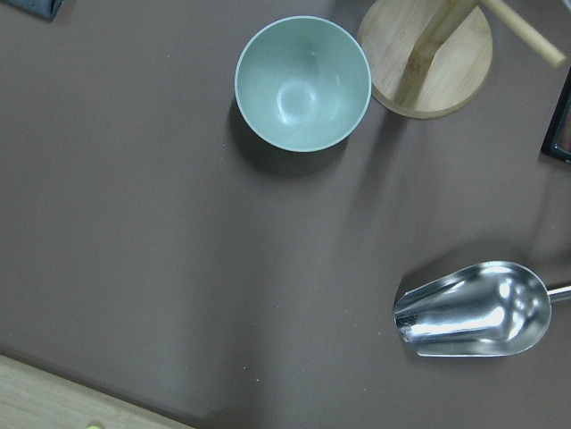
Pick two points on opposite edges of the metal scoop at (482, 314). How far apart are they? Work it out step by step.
Actual size ≈ 9.5 cm
Opposite edges: (482, 263), (482, 356)
Size in the image = 356 - 263 = 93 px
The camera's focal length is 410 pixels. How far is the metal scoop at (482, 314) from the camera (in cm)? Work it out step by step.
Depth = focal length * actual size / size in the image = 410 * 9.5 / 93 = 41.9 cm
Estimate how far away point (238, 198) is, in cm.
45.7
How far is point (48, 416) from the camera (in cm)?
43.9
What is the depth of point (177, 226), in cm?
45.7
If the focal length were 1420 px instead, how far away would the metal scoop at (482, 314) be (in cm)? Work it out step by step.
Depth = focal length * actual size / size in the image = 1420 * 9.5 / 93 = 145.1 cm
